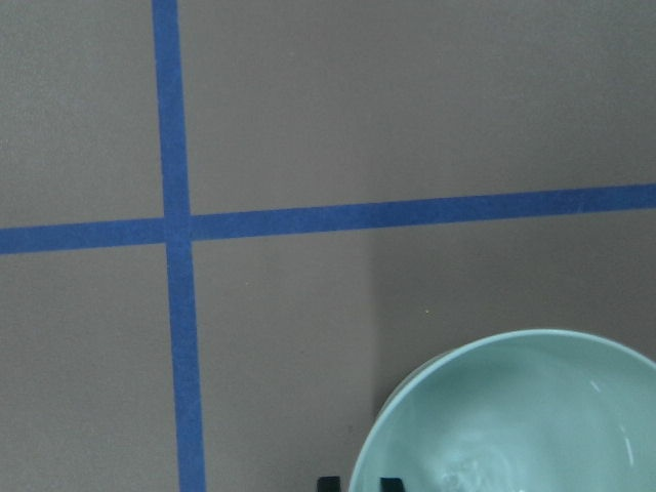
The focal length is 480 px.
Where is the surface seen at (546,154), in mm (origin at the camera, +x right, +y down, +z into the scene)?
(90, -39, 197)

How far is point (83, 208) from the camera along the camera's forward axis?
18.9 centimetres

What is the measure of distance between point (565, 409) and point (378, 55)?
0.16 m

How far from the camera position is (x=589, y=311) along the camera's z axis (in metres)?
0.20

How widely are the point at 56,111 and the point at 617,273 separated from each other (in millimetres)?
238

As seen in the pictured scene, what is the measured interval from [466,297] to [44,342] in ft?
0.56

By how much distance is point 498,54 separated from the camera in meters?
0.20

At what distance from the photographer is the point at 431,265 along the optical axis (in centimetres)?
19.3

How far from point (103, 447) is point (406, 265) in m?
0.14

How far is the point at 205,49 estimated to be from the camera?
0.19 m

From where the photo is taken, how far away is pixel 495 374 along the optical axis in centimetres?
18.9

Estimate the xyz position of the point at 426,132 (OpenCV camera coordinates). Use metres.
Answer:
(0.041, -0.047, 0.195)

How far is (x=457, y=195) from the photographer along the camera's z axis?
19.5 centimetres

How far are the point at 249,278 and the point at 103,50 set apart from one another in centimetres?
11.0

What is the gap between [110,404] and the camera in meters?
0.19

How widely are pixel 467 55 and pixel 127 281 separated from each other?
166 mm

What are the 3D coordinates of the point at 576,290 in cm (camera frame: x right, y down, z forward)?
(10.2, 1.7, 19.5)

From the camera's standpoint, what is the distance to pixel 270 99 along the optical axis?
0.19 metres
